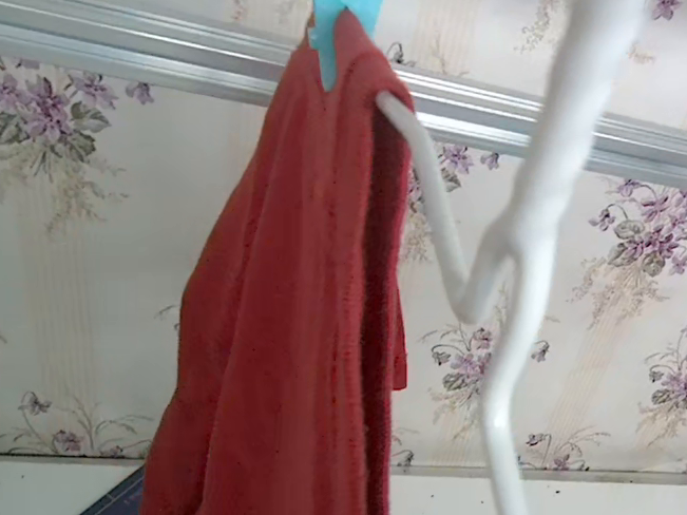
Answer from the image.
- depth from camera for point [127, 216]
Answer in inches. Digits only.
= 23.0
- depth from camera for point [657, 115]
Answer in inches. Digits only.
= 20.4
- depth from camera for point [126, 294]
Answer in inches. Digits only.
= 24.6
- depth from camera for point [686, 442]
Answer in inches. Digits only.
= 29.6
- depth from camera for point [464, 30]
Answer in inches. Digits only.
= 19.3
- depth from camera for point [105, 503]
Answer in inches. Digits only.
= 25.8
